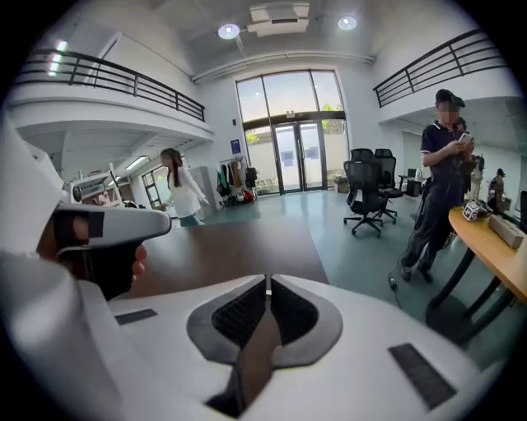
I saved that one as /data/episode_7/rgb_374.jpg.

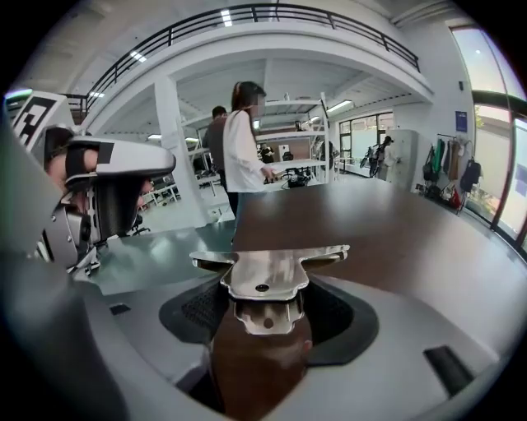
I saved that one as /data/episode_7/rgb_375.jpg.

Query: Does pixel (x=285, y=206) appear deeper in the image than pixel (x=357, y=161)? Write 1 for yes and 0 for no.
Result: 0
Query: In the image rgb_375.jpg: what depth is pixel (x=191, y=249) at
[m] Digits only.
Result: 1.53
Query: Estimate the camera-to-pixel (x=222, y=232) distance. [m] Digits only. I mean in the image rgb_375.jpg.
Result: 1.80
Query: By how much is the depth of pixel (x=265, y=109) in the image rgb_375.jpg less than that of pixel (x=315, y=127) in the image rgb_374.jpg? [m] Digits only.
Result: 2.15
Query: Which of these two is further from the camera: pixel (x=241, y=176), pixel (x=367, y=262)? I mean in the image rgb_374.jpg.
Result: pixel (x=241, y=176)
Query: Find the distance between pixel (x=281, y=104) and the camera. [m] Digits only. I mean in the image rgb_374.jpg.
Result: 3.38
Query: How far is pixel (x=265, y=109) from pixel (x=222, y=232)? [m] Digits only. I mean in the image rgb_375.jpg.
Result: 1.89
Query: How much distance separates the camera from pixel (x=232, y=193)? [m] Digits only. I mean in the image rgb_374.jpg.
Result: 4.22
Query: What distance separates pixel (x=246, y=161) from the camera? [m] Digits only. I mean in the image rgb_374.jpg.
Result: 3.90
